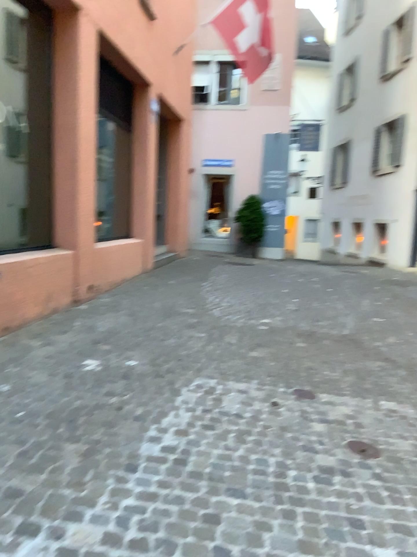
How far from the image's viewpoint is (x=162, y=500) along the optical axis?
2.07 metres

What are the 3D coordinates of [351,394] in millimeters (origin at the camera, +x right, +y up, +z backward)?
(1147, -964, -3668)

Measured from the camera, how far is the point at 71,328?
453 centimetres

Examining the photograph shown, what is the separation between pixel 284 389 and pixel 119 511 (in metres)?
1.91

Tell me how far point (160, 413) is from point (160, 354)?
117 centimetres

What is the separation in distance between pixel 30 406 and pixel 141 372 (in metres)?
0.97

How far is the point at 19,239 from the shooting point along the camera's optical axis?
4793 millimetres

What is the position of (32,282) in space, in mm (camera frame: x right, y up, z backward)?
(-1752, -105, -4617)

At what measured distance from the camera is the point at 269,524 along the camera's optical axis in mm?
1999

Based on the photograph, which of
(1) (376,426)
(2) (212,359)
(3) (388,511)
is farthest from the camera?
(2) (212,359)

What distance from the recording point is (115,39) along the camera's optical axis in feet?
6.29

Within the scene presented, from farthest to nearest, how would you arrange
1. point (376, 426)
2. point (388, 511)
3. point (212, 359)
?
point (212, 359) → point (376, 426) → point (388, 511)

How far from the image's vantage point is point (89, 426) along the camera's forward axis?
2.66m

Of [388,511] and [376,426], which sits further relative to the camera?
[376,426]

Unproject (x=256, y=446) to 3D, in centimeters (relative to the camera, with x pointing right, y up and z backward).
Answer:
(28, -100, -267)

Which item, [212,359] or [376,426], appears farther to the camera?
[212,359]

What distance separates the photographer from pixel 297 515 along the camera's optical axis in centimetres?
208

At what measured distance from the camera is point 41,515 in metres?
1.87

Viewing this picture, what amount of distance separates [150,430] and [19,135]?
3380 mm

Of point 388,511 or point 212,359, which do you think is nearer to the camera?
point 388,511

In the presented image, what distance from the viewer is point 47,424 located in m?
2.63

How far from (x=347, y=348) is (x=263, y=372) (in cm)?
139

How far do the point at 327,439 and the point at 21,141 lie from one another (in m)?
3.97
